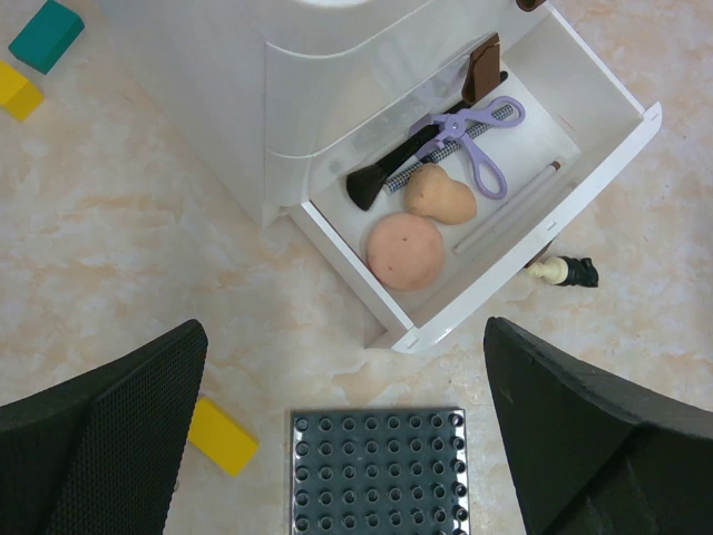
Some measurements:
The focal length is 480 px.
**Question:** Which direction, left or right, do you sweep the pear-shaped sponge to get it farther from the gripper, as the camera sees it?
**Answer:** Right.

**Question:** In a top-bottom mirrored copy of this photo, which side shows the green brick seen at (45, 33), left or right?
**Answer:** Left.

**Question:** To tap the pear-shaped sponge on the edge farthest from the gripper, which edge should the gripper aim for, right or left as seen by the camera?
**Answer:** Right.

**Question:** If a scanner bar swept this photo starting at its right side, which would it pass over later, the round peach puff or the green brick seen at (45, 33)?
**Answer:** The green brick.

